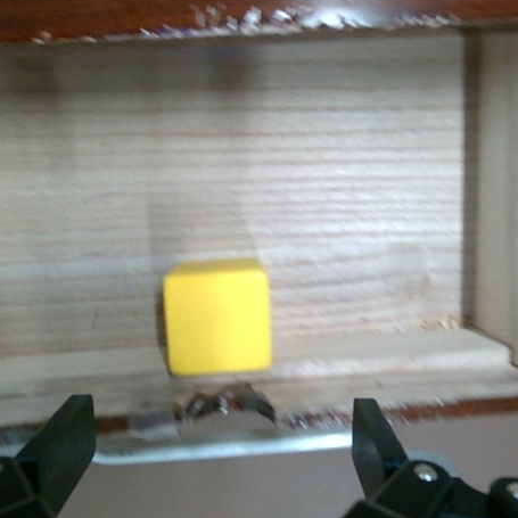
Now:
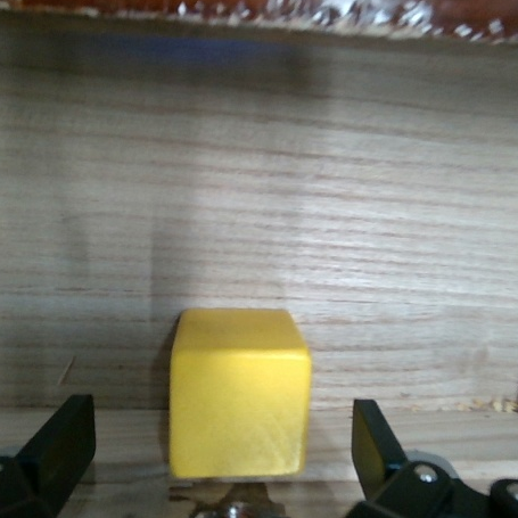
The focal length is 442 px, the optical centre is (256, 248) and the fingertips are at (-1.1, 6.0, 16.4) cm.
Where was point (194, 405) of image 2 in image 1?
[183, 318]
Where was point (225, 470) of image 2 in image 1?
[211, 367]
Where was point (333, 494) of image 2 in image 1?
[302, 385]
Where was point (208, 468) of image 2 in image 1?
[198, 366]
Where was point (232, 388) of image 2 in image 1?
[210, 303]
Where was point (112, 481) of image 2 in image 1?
[132, 384]
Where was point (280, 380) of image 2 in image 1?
[245, 294]
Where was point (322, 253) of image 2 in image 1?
[283, 208]
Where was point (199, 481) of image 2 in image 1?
[196, 379]
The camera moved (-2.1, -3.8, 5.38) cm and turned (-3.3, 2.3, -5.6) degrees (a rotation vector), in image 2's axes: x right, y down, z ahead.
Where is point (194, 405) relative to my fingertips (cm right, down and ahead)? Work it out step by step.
In image 1: (183, 318)
Lens distortion: small
Corrected for the turn = (183, 318) rotated by (3.3, -2.3, 5.6) degrees = (160, 284)
Disparity in y = 284 - 405 = -121 px
Pixels from centre = 284 - 248 = 36 px
Depth = (focal length * move down - pixels from centre * move ahead) / disparity = (442 * (-3.8) - 36 * 5.38) / (-121) = (-1679.6 - 193.68) / (-121) = -1873.28 / (-121) = 15.5 cm
Right of the camera = (x - centre x) * depth / focal length = (194 - 256) * 15.5 / 442 = -2.2 cm
Down from the camera = (y - centre y) * depth / focal length = (405 - 248) * 15.5 / 442 = 5.5 cm
Offset = (right, down, depth) - fingertips = (-2.2, 5.5, 15.5) - (-1.1, 6.0, 16.4) = (-1.1, -0.5, -0.9) cm
Between the fingers? yes
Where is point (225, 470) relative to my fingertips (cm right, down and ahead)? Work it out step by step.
In image 1: (211, 367)
Lens distortion: small
Corrected for the turn = (211, 367) rotated by (3.3, -2.3, 5.6) degrees = (184, 335)
Disparity in y = 335 - 470 = -135 px
Pixels from centre = 335 - 248 = 87 px
Depth = (focal length * move down - pixels from centre * move ahead) / disparity = (442 * (-3.8) - 87 * 5.38) / (-135) = (-1679.6 - 468.06) / (-135) = -2147.66 / (-135) = 15.9 cm
Right of the camera = (x - centre x) * depth / focal length = (225 - 256) * 15.9 / 442 = -1.1 cm
Down from the camera = (y - centre y) * depth / focal length = (470 - 248) * 15.9 / 442 = 8.0 cm
Offset = (right, down, depth) - fingertips = (-1.1, 8.0, 15.9) - (-1.1, 6.0, 16.4) = (0.0, 2.0, -0.5) cm
Between the fingers? no
